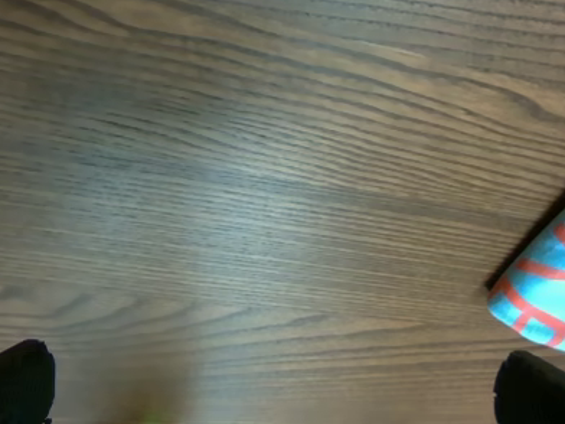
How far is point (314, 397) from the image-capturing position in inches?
13.60

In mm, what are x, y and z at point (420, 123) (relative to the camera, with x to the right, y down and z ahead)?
(66, -43, 225)

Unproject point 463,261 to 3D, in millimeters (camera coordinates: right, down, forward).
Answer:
(109, 30, 283)

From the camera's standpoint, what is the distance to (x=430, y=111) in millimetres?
222

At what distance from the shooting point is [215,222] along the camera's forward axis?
0.799 ft

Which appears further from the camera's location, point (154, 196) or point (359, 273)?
point (359, 273)

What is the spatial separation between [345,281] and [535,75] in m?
0.147

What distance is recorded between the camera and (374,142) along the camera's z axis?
22.8cm

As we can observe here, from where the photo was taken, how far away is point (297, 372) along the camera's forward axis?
1.069 feet

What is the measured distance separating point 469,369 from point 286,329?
0.152 meters

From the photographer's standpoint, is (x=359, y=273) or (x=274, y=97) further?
(x=359, y=273)

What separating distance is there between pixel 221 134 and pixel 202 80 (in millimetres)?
27

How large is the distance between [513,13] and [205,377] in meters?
0.274

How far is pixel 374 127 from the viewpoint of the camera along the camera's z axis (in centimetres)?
22.3

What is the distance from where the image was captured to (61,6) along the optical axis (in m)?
0.176

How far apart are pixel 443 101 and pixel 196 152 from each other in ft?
0.389

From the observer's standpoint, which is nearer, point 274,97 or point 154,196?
point 274,97

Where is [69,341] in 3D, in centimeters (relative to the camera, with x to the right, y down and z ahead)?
(-12.8, 7.7, 28.0)

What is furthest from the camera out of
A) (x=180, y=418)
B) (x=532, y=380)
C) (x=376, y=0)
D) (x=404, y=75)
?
(x=180, y=418)

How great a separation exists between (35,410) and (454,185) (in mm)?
218

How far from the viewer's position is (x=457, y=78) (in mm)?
214

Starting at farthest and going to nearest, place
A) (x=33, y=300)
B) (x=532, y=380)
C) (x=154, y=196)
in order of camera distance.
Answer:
(x=33, y=300) → (x=154, y=196) → (x=532, y=380)

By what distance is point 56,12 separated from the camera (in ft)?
0.580
